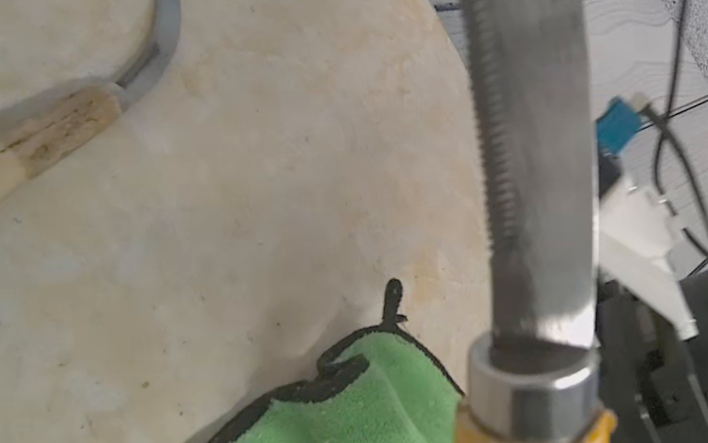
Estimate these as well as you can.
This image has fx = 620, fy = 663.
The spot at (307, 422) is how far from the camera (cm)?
32.3
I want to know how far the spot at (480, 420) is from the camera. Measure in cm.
6.1
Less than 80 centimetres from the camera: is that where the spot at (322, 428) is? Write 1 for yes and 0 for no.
1
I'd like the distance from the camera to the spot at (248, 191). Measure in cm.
40.9
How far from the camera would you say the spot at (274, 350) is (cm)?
37.5
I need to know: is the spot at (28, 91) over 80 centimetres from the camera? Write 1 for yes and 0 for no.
0
